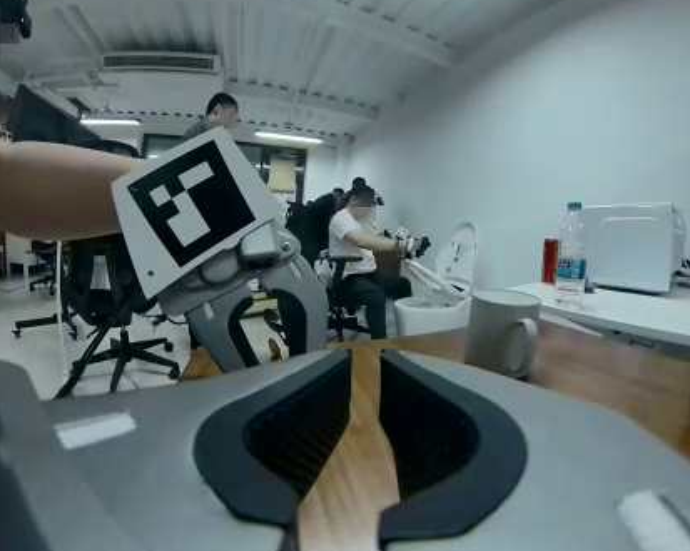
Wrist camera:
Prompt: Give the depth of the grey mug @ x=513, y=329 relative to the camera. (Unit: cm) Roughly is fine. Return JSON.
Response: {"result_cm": 23}

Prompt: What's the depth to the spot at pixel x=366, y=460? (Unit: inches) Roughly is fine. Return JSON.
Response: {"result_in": 7}

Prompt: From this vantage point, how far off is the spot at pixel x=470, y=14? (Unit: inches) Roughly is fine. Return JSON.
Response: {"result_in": 54}

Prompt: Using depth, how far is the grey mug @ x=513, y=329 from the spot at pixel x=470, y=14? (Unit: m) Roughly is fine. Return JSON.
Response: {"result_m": 2.80}

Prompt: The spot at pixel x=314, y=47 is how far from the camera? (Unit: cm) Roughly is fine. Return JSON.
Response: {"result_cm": 216}

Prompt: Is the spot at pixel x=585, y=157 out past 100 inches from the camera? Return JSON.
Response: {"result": false}

